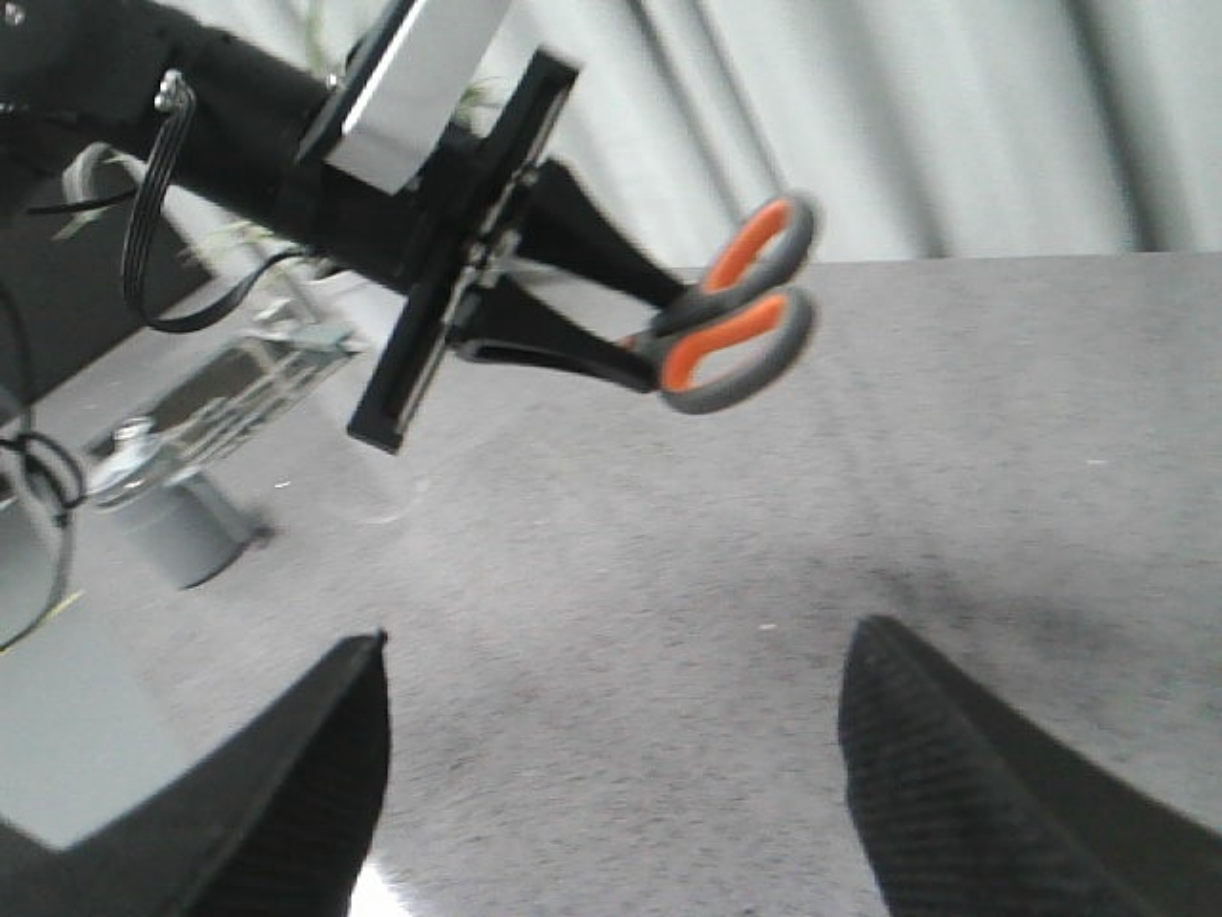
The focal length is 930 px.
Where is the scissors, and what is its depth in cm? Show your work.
Position in the image: (739, 304)
Opposite edges: (662, 396), (807, 255)
Size in pixels = √((807 − 662)² + (396 − 255)²) = 202 px
Real size ≈ 7.1 cm
Depth = focal length × real size / size in pixels = 930 × 7.1 / 202 = 32.7 cm
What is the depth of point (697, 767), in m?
0.437
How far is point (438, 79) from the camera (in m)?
0.263
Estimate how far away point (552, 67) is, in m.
0.323
